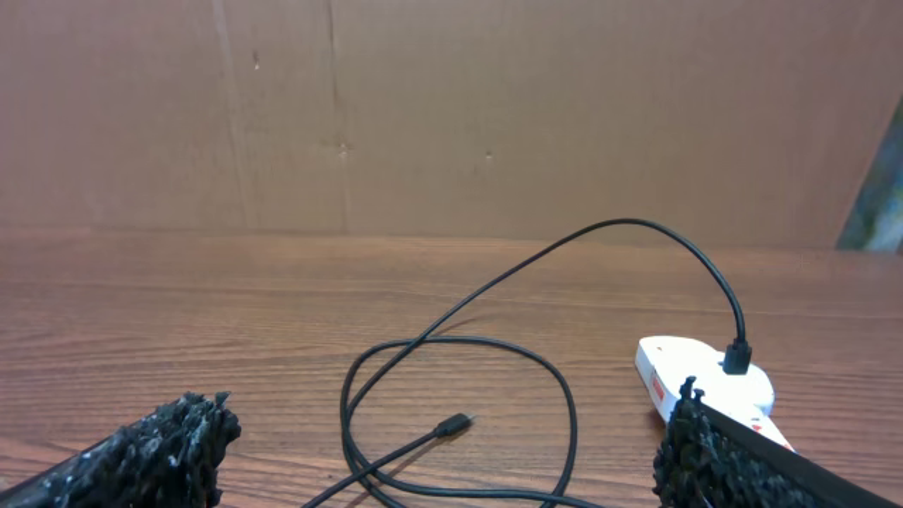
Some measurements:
Question: how much further does the gripper need to advance to be level with the black connector near x=738, y=353
I need it in cm.
Answer: 16.5 cm.

Question: Estimate how far the black connector near x=738, y=353 sits to the left or right of the gripper tips. I need it in cm.
Answer: Right 18.4 cm.

